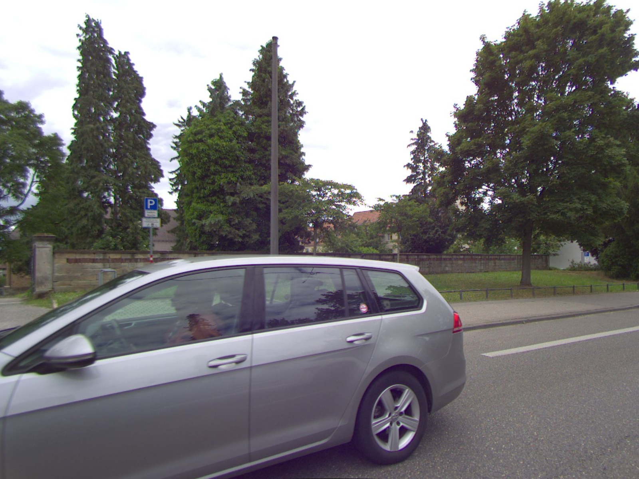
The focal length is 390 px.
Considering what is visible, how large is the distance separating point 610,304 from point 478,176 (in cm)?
715

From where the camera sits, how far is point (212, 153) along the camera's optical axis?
1741 centimetres

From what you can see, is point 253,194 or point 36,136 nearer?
point 253,194

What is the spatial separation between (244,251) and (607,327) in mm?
13757

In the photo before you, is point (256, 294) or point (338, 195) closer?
point (256, 294)

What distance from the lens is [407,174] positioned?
1032 inches

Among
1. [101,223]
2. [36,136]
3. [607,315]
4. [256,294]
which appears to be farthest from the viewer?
[36,136]

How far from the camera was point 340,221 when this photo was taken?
16.8m

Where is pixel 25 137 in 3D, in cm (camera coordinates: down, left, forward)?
(-857, 2577, 3563)

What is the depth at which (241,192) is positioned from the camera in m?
17.1

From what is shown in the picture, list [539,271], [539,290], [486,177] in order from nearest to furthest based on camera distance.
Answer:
[539,290]
[486,177]
[539,271]

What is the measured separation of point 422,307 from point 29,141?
142 feet

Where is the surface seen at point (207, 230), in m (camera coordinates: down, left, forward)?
(-0.36, 4.64, 16.58)

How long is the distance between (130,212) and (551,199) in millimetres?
29689

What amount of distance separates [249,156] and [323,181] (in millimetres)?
4358

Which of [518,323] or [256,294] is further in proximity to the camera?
[518,323]

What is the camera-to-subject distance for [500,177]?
57.9ft

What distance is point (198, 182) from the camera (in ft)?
58.1

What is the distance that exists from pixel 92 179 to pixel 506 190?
28.7 meters

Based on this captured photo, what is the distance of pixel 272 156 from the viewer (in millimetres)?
15224

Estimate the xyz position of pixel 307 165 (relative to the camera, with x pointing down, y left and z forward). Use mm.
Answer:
(-3437, 552, 19167)

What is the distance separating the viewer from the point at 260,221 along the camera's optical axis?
1948 centimetres

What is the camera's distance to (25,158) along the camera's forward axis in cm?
3705
